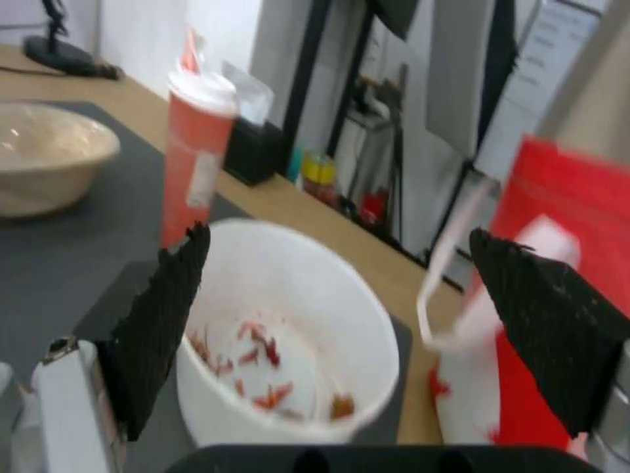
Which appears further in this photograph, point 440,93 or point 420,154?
point 420,154

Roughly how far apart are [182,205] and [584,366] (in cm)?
41.3

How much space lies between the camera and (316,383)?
383 mm

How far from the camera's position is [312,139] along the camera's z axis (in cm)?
126.5

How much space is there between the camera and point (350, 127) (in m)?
1.769

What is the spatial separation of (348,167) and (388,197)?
0.923 meters

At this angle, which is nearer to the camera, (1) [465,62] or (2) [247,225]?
(2) [247,225]

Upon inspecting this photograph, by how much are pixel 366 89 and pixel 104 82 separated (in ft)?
4.963

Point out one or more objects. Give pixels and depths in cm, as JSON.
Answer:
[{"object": "white lid", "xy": [203, 89], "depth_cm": 35.9}, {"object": "red-and-white takeout bag", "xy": [558, 216], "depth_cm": 19.8}]

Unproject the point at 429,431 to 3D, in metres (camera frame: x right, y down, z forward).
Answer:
(0.145, 0.188, 0.403)

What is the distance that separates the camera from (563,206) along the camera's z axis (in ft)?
0.641

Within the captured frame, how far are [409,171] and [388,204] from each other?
0.285 m

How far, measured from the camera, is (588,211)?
0.181 metres

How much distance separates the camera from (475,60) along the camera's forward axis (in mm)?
1380

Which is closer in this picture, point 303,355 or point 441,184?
point 303,355

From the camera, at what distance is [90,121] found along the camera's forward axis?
0.477 metres

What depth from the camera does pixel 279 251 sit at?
1.332 ft

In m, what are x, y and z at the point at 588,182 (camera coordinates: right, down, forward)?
(0.157, -0.022, 0.181)
